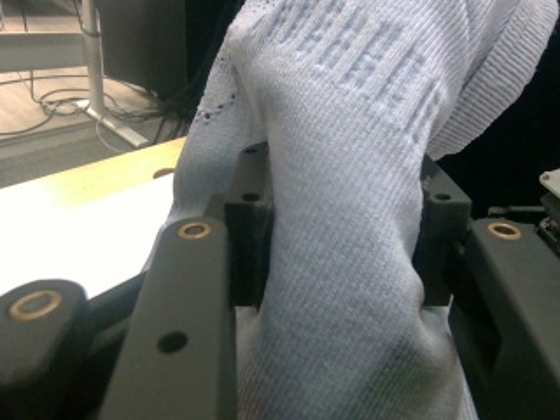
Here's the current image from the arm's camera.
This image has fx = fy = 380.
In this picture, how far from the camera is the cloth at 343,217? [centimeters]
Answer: 7.4 cm, roughly.
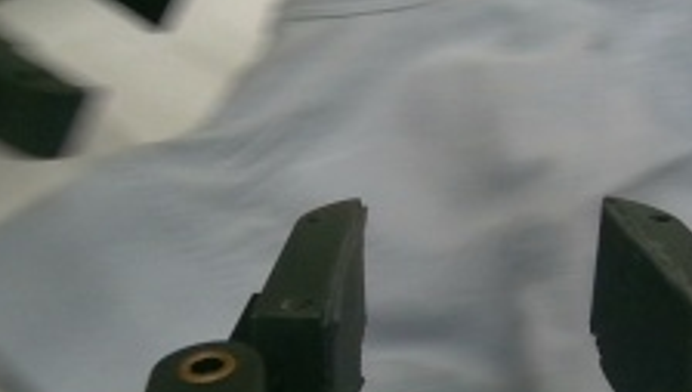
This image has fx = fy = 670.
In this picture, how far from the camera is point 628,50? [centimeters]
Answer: 25.0 cm, roughly.
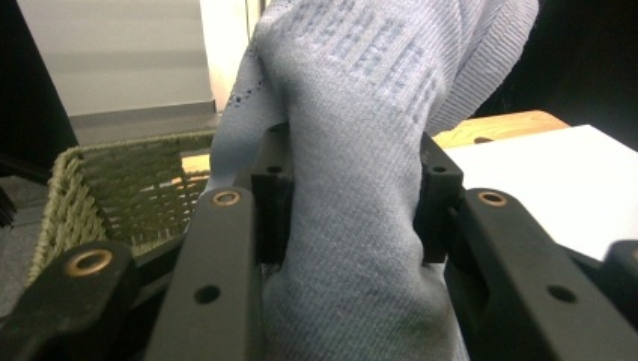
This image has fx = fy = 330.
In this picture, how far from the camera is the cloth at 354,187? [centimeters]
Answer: 7.3 cm, roughly.
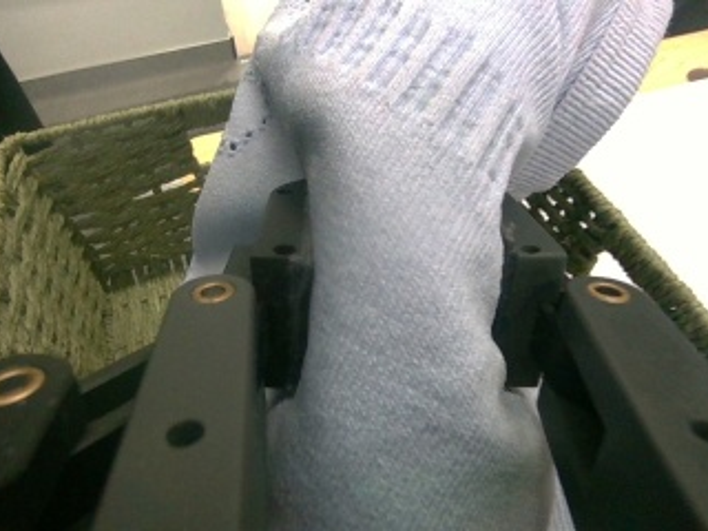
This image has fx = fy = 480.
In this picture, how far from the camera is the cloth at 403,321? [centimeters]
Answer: 7.2 cm, roughly.
